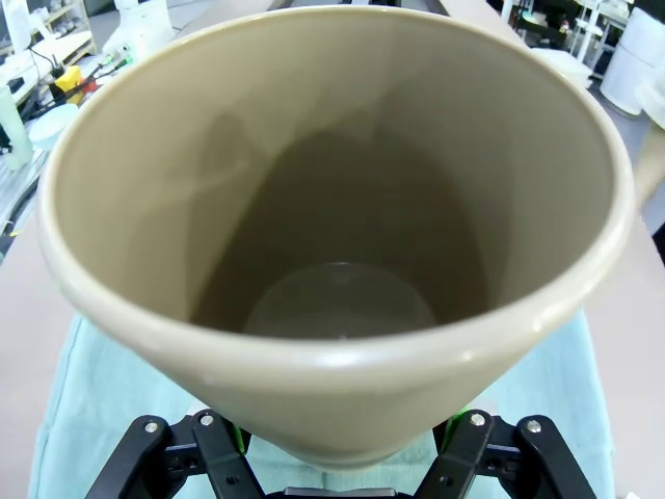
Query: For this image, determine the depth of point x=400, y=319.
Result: 15 cm
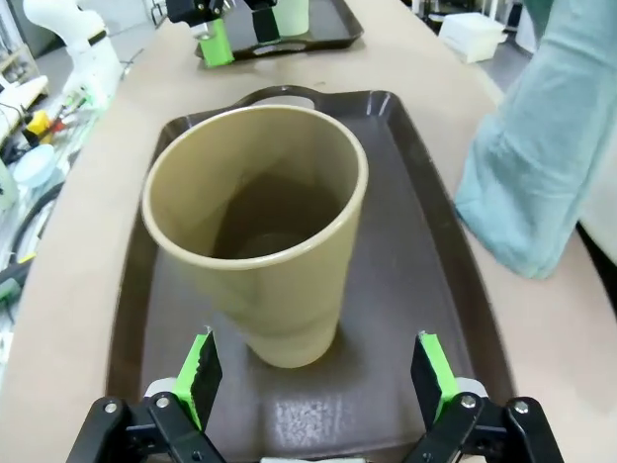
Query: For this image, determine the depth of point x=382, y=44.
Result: 54 cm
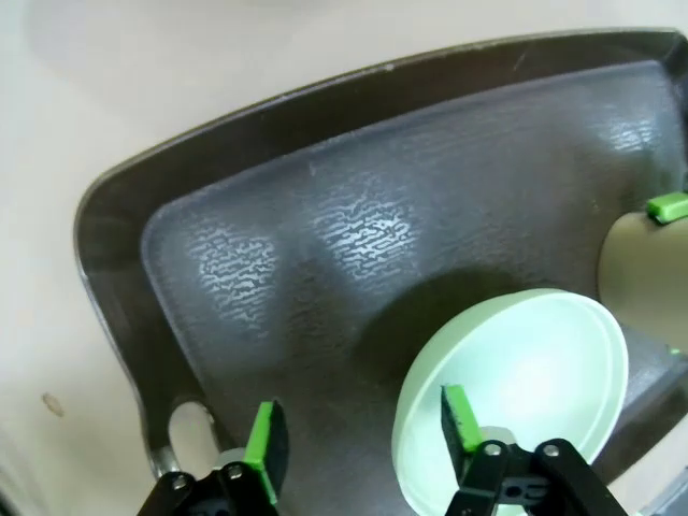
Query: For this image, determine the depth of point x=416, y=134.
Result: 16 cm
